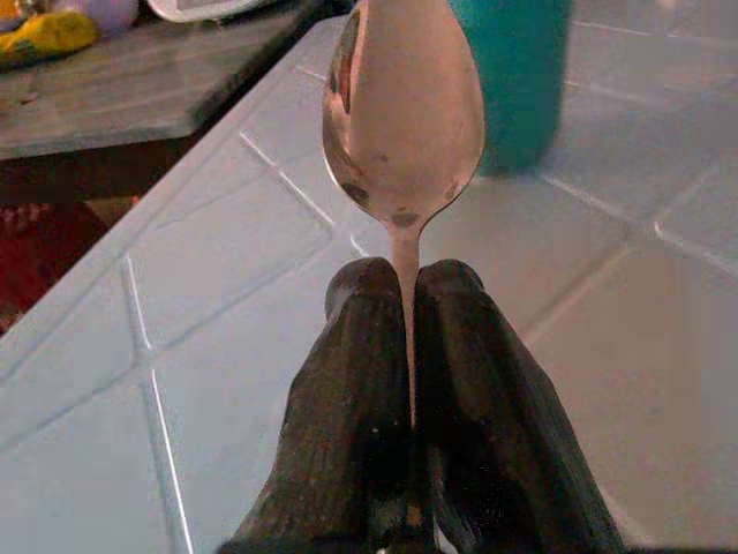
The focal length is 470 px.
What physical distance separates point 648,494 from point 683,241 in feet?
0.370

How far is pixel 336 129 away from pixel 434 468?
0.081 metres

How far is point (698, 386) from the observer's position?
0.453ft

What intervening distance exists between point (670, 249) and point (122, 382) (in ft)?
0.752

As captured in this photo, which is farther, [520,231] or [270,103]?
[270,103]

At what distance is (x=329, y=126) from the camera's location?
11.5 cm

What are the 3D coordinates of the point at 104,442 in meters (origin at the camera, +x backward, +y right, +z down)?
(-0.165, -0.095, 0.062)

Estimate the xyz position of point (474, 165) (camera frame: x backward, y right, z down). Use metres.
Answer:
(-0.114, 0.027, -0.026)

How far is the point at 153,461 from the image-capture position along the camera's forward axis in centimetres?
15.6

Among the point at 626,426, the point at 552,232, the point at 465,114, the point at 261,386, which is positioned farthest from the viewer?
the point at 552,232

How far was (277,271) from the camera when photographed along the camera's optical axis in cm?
22.5

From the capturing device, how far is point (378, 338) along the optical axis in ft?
0.223

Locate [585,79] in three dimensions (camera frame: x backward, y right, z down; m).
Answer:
(-0.334, 0.160, -0.140)

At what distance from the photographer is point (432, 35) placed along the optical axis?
110 millimetres

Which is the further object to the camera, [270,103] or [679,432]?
[270,103]

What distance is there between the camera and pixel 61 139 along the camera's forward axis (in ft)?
1.589

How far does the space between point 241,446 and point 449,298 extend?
111 millimetres

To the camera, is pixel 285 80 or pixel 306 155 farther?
pixel 285 80

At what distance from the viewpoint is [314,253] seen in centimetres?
23.1

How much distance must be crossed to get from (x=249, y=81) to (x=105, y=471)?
0.510 meters

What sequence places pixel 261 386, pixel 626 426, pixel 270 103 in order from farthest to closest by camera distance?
pixel 270 103 > pixel 261 386 > pixel 626 426

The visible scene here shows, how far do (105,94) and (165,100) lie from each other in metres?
0.150

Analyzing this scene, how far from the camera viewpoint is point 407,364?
7.0cm
